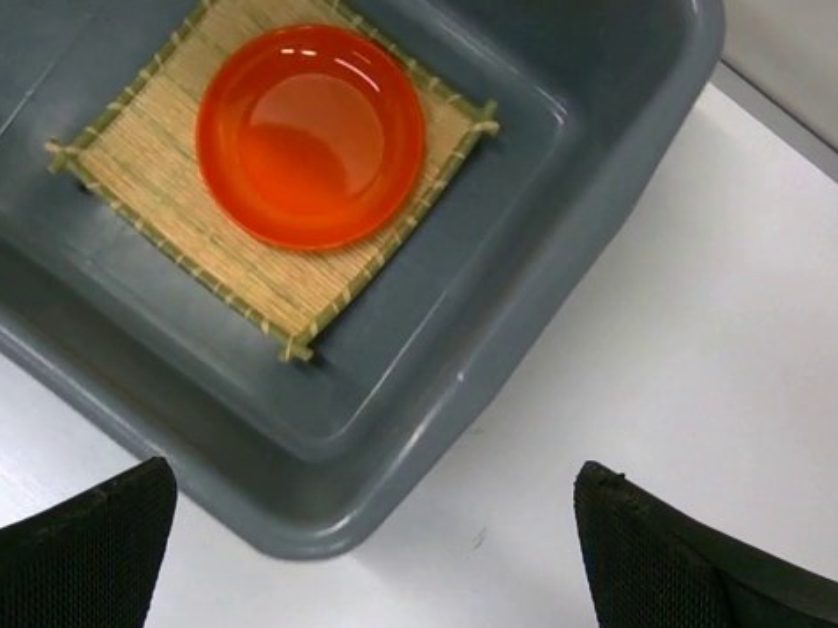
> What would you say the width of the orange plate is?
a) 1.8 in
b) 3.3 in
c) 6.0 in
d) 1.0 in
c) 6.0 in
